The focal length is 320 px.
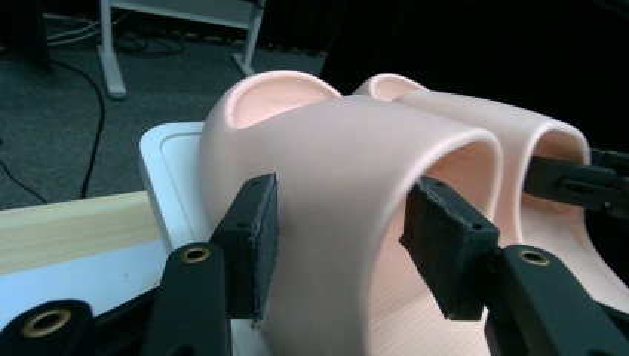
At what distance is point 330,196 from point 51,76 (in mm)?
1803

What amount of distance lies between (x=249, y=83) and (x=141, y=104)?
1534mm

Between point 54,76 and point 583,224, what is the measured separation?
1843 mm

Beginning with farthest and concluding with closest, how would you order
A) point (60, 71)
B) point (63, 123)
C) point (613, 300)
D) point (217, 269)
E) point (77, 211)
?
1. point (60, 71)
2. point (63, 123)
3. point (77, 211)
4. point (613, 300)
5. point (217, 269)

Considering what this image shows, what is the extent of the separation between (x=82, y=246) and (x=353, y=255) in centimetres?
32.0

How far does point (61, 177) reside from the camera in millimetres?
1087

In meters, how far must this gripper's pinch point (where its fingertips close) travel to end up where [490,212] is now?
0.057

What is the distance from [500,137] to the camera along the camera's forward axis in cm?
15.0

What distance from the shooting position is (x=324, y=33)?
2.506 metres

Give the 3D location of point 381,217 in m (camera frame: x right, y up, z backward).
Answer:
(0.016, -0.009, -0.075)

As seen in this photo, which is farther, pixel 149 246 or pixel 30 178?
pixel 30 178

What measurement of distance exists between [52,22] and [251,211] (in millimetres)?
2211

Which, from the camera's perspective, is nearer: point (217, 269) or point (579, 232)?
point (217, 269)

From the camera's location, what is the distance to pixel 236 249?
0.070 meters

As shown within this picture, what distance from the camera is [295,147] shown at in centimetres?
10.2

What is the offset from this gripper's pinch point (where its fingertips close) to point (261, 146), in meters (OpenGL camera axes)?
(-0.028, 0.019, -0.002)

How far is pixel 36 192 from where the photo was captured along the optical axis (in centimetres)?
102.3

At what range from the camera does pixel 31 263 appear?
0.895 feet

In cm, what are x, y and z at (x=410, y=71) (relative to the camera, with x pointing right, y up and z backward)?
(40.1, 44.7, -134.9)

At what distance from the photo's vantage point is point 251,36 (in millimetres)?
1903

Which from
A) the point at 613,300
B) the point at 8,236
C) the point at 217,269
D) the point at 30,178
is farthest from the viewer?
the point at 30,178

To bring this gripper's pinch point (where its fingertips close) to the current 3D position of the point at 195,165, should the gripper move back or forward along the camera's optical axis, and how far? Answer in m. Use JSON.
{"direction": "forward", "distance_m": 0.053}

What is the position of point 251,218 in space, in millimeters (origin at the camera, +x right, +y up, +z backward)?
(-14, -9, -74)

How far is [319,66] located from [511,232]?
254.5cm

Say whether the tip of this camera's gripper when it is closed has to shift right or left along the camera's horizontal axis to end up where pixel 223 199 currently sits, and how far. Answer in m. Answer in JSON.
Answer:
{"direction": "left", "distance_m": 0.044}

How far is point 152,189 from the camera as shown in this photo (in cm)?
14.7

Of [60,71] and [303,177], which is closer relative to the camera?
[303,177]
